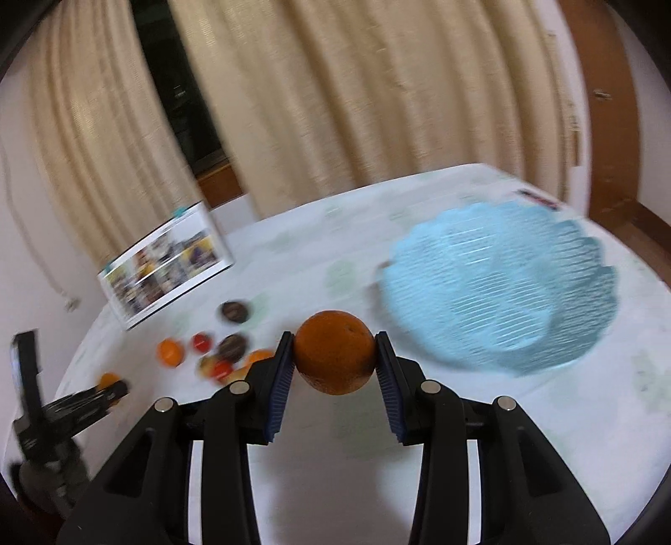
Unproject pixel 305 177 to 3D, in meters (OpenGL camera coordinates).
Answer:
(-0.074, 0.272, -0.677)

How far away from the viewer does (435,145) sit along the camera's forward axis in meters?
0.719

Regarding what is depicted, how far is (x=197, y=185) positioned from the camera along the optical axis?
0.721m

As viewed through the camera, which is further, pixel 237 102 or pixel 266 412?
pixel 237 102

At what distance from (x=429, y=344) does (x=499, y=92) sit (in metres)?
0.841

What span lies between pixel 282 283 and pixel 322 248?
8.7cm

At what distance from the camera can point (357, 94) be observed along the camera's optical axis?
0.615 m

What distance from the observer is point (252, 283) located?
39.3 cm

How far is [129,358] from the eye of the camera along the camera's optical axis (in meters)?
0.337

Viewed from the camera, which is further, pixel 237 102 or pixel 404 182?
pixel 237 102

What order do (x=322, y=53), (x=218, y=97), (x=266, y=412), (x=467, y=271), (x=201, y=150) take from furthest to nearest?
1. (x=201, y=150)
2. (x=218, y=97)
3. (x=322, y=53)
4. (x=467, y=271)
5. (x=266, y=412)

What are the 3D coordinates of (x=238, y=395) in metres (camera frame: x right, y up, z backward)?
(-0.030, -0.038, -0.071)

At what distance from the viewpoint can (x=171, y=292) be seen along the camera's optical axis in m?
0.442

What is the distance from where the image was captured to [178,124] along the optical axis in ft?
2.687

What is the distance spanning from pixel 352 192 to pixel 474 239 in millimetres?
307

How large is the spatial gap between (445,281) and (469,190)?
274 millimetres

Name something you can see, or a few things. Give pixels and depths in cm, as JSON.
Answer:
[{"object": "darker orange", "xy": [334, 351], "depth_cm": 10.2}, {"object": "light blue basket", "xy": [503, 289], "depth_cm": 21.4}]

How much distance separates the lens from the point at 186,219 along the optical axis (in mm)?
430
